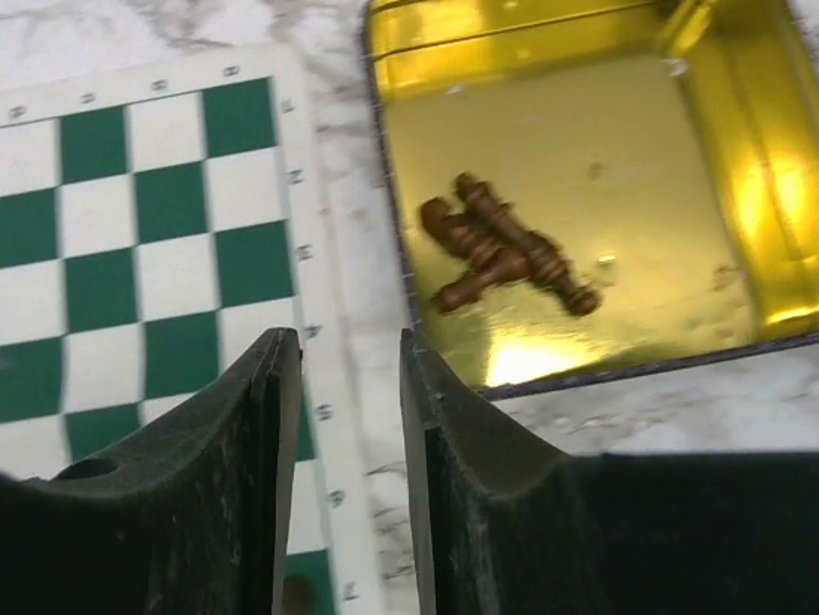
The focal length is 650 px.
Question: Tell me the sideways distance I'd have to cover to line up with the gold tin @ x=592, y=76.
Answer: Just about 4.4 inches to the right.

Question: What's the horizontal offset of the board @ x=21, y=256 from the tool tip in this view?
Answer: 6.4 inches to the left, more or less.

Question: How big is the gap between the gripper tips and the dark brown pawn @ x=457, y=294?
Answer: It's 5.3 inches.

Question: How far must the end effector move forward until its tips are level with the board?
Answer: Roughly 4.8 inches ahead of the tips.

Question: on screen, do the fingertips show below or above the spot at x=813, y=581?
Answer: The fingertips appear above the spot at x=813, y=581 in the camera image.

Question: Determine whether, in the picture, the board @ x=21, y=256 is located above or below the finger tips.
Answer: In the picture, the board @ x=21, y=256 is above the finger tips.

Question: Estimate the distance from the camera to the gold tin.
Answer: Maybe 12.1 inches.

